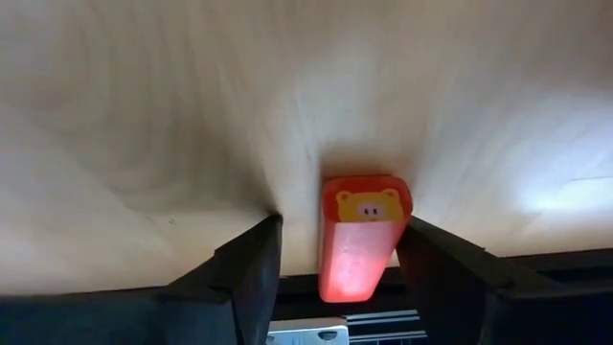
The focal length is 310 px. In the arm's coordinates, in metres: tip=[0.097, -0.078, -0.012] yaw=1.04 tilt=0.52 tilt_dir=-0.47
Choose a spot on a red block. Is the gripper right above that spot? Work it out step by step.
Red block: at (359, 235)
Spot straight below the gripper: (338, 226)
Error right in the image ~ 0.003 m
Error up in the image ~ 0.018 m (as if seen from straight overhead; perspective puts the point's pixel below the landing spot)
Image right, in the arm's axes = (cos(yaw), sin(yaw)) = (cos(1.04), sin(1.04)) = (0.506, 0.862)
Image up, in the arm's axes = (-sin(yaw), cos(yaw)) = (-0.862, 0.506)
Move = error right * image right + error up * image up = 0.003 * (0.506, 0.862) + 0.018 * (-0.862, 0.506) = (-0.014, 0.012) m
New position = tip + move = (0.097, -0.078) + (-0.014, 0.012) = (0.083, -0.066) m
Distance to move = sqrt((-0.014)**2 + 0.012**2) = 0.018 m
Lined up (within 0.02 m)? 0.018 < 0.02, so yes
